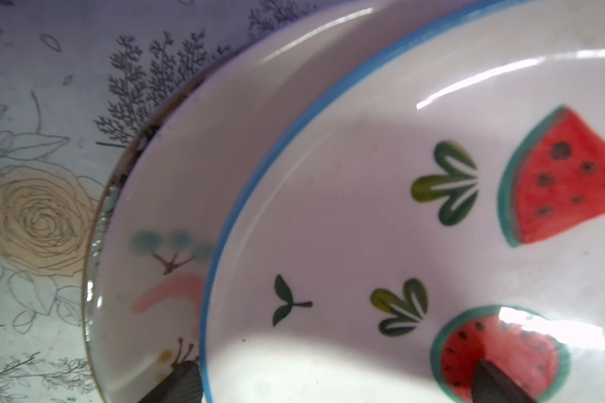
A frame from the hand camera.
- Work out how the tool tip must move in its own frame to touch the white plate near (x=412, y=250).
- 23 mm right, 38 mm up, 12 mm forward
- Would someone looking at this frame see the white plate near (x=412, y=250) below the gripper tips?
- no
